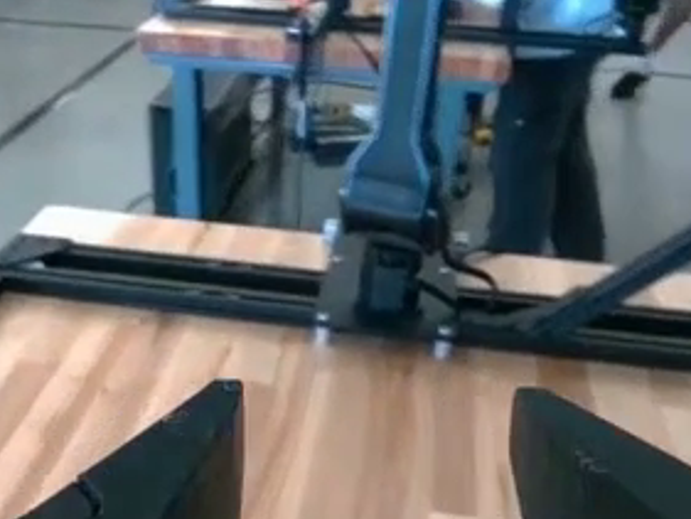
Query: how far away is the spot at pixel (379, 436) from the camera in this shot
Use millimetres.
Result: 606 millimetres
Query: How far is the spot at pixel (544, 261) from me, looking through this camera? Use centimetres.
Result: 84.5 centimetres
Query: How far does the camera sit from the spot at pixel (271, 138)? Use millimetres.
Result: 2757 millimetres
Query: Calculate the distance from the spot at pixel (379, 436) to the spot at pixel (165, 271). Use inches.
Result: 11.6 inches
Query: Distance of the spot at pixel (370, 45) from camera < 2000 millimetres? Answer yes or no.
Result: yes
